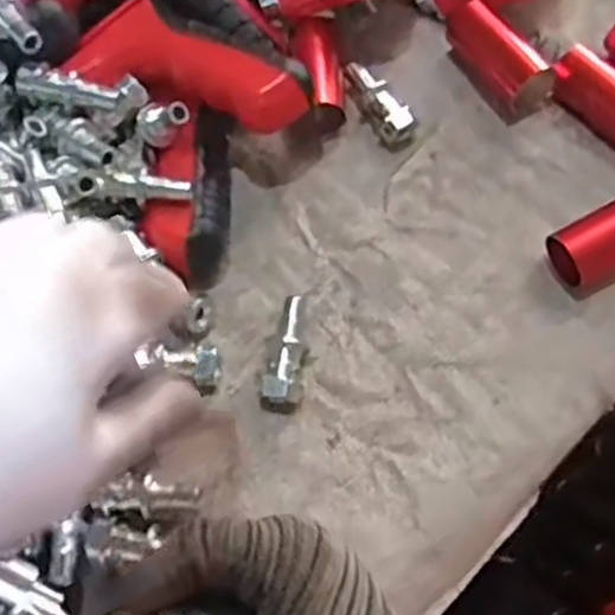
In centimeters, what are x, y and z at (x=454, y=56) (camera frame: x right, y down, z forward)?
(8.2, -14.2, 45.8)

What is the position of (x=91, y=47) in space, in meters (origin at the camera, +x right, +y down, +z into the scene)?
(-0.114, -0.136, 0.419)

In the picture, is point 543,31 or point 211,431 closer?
point 211,431

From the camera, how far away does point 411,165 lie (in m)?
0.441

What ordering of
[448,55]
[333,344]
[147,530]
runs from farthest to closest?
[448,55] > [333,344] > [147,530]

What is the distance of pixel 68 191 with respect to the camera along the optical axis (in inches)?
15.13

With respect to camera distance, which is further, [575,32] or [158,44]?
[575,32]

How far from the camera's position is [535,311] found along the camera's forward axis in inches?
15.91

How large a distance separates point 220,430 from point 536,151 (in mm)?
221

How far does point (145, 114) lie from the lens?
0.412 meters

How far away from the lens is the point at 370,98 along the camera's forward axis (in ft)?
1.454

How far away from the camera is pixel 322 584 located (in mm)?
295

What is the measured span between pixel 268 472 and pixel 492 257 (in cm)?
15.6

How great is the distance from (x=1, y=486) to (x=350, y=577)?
0.143 m

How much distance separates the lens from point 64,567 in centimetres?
35.9

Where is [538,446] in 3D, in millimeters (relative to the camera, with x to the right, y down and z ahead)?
(107, 65, 384)

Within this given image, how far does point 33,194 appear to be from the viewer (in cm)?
36.9

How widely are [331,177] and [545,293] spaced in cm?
12.7

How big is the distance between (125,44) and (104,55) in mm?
12

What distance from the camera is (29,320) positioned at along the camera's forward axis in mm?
223

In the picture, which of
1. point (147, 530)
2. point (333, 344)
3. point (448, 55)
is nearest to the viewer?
point (147, 530)

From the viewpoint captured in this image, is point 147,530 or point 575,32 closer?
point 147,530

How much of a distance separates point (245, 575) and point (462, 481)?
125mm
